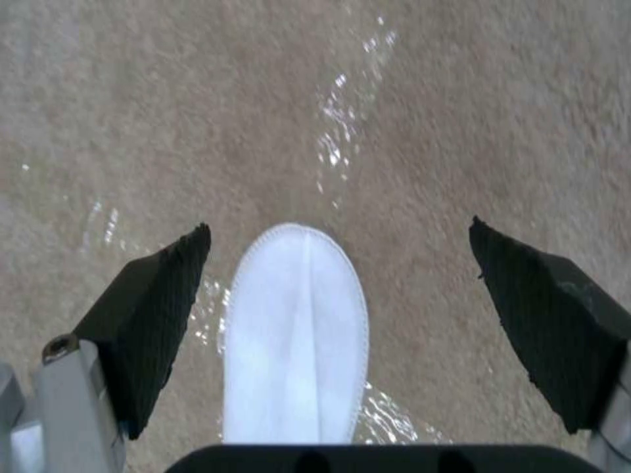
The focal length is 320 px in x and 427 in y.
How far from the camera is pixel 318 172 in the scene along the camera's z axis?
0.240 meters

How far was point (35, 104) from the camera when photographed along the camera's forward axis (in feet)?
0.979

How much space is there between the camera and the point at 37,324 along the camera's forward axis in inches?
12.27

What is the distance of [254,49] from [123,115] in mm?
127

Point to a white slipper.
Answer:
[295,341]

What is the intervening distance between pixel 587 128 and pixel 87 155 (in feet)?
1.269

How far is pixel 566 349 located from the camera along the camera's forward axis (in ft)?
0.261

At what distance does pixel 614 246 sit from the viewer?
200mm

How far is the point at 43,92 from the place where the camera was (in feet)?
0.971

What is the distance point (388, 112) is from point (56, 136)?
0.300 metres

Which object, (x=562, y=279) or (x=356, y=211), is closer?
(x=562, y=279)

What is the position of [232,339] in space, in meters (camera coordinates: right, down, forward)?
(-0.067, 0.062, 0.257)

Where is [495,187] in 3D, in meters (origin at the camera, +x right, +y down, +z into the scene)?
(0.120, -0.025, 0.213)

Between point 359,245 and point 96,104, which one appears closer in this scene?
point 359,245

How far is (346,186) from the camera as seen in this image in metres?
0.236

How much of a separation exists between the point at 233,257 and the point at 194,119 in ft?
0.297

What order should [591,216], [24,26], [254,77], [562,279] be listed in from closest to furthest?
[562,279]
[591,216]
[254,77]
[24,26]

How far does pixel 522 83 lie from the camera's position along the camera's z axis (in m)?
0.207
